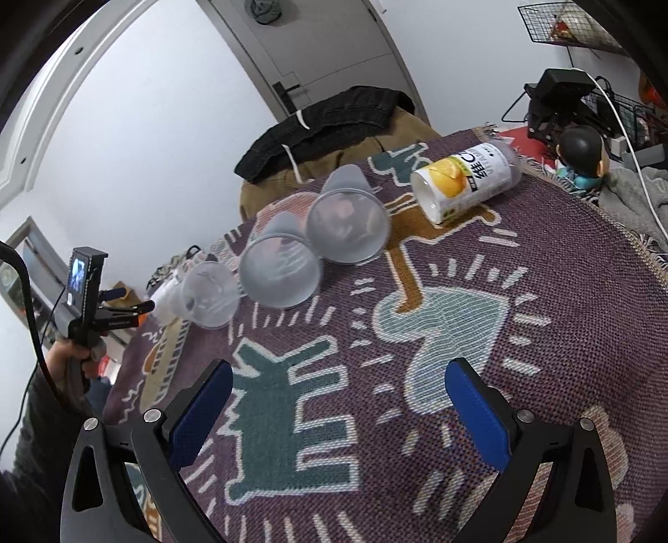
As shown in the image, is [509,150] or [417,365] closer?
[417,365]

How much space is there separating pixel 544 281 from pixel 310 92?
162.2 centimetres

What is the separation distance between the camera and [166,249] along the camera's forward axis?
1.791m

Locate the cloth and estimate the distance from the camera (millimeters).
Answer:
(543,355), 126 millimeters

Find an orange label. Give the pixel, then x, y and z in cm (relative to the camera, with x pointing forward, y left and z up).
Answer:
[461, 180], at (22.1, -12.3, 10.7)

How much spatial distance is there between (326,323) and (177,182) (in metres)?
1.838

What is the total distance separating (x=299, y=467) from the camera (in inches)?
6.11

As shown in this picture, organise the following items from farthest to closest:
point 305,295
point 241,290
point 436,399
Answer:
point 241,290, point 305,295, point 436,399

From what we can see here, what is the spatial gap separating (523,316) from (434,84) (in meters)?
1.459

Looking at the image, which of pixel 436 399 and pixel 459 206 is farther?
pixel 459 206

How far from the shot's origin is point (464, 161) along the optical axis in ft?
0.726

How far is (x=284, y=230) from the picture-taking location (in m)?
0.253

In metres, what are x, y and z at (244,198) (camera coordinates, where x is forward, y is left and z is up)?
(0.653, 0.260, 0.247)

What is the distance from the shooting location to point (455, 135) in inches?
13.90

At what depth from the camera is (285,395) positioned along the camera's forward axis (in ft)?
0.680

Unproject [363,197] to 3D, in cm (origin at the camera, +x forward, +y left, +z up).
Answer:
(23.6, -2.5, 8.6)

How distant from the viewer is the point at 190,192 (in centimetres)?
153.8

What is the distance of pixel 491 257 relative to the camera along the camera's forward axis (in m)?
0.204

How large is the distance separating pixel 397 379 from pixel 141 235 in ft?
7.557
